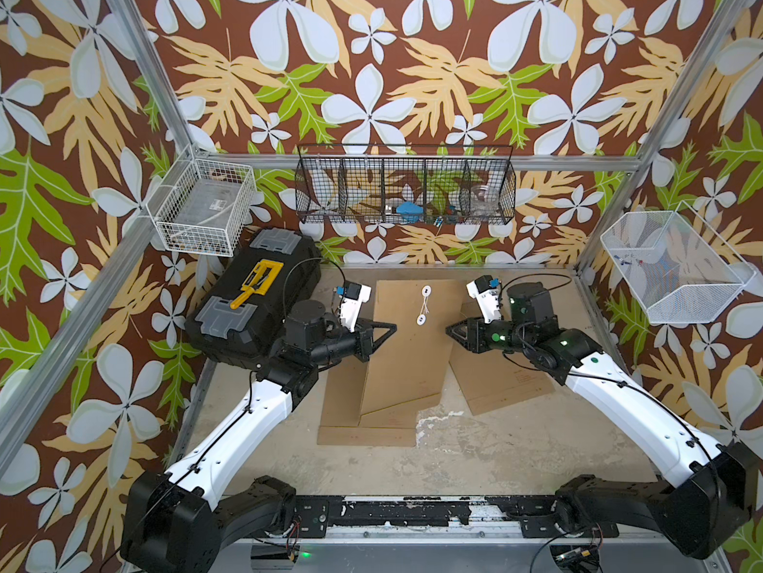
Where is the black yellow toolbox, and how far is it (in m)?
(231, 324), 0.857 m
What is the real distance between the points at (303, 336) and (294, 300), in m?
0.45
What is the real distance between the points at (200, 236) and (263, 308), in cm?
21.7
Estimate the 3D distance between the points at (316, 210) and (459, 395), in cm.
69.5
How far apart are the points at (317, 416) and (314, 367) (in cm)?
35.1
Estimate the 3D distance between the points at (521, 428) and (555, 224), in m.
0.65
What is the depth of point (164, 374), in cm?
84.2
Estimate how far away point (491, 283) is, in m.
0.69
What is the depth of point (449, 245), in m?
1.20
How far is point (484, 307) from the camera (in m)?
0.69
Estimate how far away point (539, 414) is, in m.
0.92
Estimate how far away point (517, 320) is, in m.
0.61
